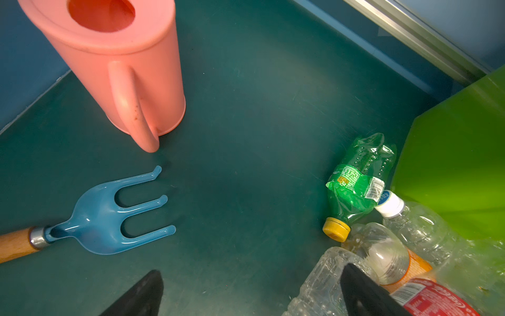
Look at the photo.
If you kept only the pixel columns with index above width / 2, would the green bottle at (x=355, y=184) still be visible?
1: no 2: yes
2
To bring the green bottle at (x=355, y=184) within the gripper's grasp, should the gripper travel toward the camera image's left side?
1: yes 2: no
2
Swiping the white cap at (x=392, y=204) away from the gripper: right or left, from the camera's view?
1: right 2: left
1
